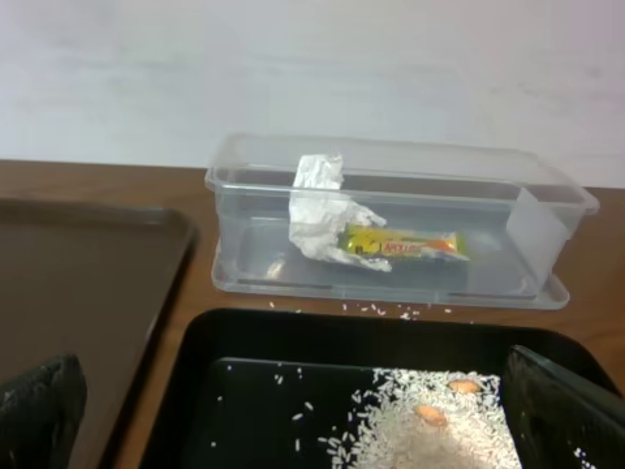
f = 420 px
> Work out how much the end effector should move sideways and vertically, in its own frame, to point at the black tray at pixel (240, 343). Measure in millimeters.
left 33 millimeters, down 129 millimeters
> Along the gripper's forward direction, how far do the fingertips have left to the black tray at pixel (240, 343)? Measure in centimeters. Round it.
~17 centimeters
